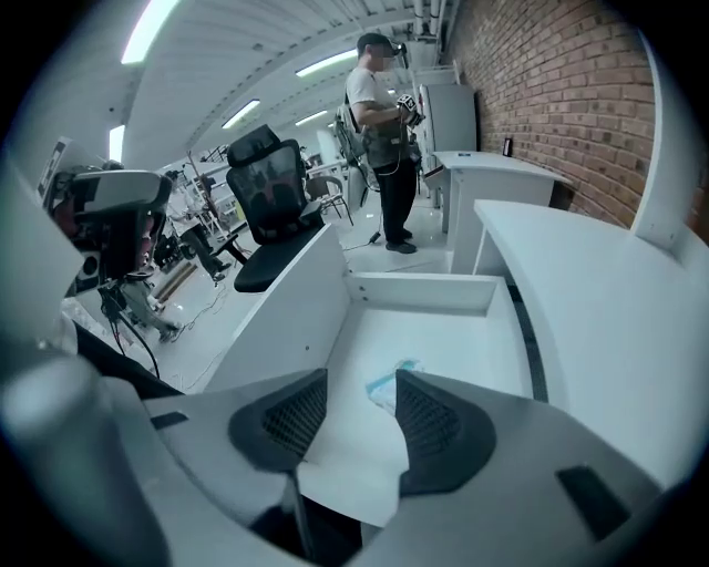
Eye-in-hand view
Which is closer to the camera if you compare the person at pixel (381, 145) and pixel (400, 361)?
pixel (400, 361)
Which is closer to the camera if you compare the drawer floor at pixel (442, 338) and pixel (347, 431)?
pixel (347, 431)
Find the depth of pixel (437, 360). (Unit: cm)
about 24.9cm
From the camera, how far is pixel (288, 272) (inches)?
about 7.9in
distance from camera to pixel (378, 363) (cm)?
about 27.0cm
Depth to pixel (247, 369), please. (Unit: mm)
about 148mm
